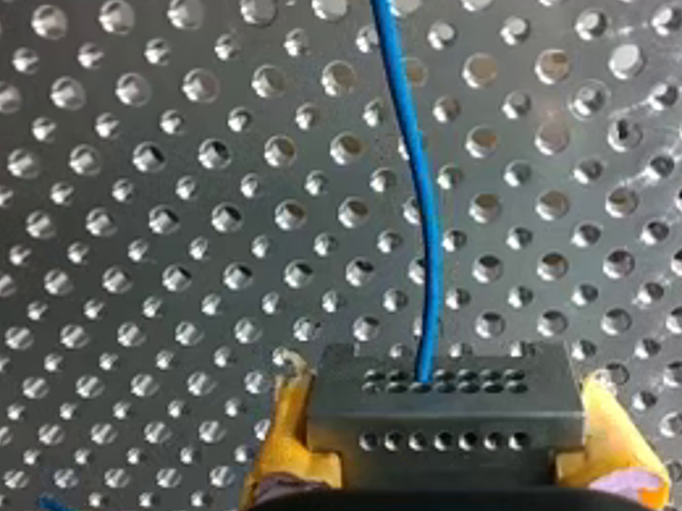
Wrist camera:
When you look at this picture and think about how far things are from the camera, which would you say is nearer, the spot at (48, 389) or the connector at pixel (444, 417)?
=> connector at pixel (444, 417)
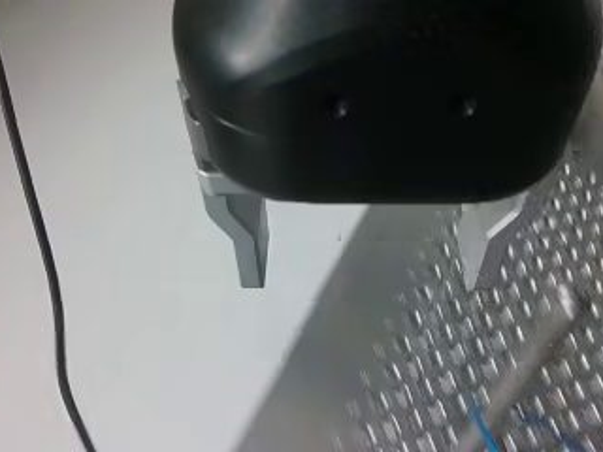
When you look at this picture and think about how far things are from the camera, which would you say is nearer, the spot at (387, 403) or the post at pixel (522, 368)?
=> post at pixel (522, 368)
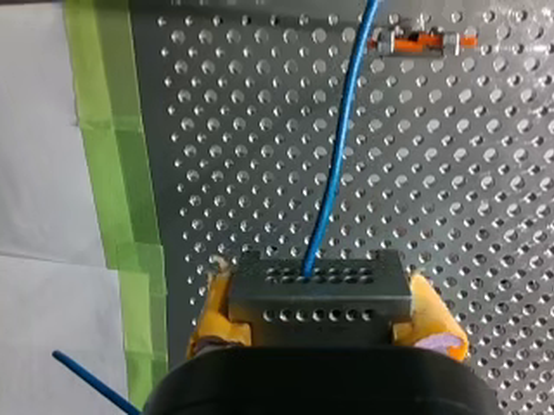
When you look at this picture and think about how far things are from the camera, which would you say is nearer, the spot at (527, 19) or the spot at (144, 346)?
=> spot at (527, 19)
